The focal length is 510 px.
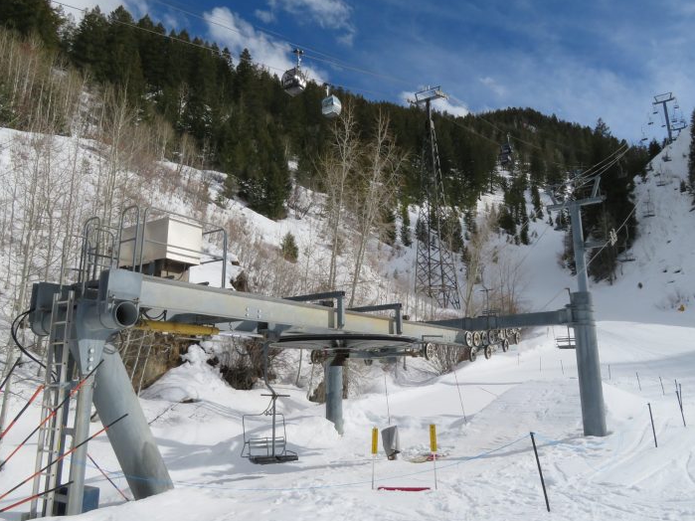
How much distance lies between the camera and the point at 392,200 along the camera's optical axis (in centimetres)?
2774

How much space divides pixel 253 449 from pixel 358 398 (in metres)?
8.50

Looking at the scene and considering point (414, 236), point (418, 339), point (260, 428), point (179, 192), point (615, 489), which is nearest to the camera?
point (615, 489)

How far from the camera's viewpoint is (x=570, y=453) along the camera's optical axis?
1269 centimetres

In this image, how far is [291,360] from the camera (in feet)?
92.0

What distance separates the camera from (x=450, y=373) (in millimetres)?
30319

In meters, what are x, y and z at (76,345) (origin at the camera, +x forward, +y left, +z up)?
(7.81, 4.07, -1.27)

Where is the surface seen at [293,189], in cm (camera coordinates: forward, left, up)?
(5716, 600, 800)

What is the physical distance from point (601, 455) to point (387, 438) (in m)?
5.39

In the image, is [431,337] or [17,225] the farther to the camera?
[17,225]

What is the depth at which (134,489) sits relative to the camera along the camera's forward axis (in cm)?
865

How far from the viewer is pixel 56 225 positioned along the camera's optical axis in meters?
22.5

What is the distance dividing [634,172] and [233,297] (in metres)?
61.0

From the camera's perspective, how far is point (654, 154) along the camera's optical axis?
2566 inches

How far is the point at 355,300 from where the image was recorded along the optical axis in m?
28.9

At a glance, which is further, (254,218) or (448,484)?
(254,218)

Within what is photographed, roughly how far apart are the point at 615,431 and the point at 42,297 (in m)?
14.6

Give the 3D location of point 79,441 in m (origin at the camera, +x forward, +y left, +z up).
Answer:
(7.57, 3.88, -2.62)

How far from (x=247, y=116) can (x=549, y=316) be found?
52.8 meters

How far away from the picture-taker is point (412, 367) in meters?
35.3

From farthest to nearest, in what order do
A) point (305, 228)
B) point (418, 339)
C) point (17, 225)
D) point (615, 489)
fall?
point (305, 228) → point (17, 225) → point (418, 339) → point (615, 489)

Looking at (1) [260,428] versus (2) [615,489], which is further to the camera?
(1) [260,428]

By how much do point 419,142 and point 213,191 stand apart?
3978cm
